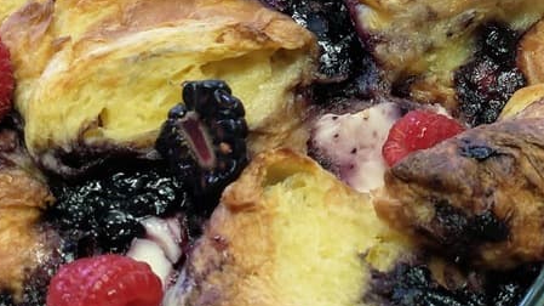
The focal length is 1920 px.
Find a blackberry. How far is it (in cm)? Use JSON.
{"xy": [205, 141], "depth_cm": 38.8}
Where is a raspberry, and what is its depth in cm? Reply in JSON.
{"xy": [104, 305], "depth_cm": 36.4}
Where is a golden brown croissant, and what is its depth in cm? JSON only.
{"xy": [139, 55], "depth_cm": 40.0}
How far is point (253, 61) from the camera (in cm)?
40.7
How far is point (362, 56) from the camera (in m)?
0.418
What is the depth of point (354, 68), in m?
0.417
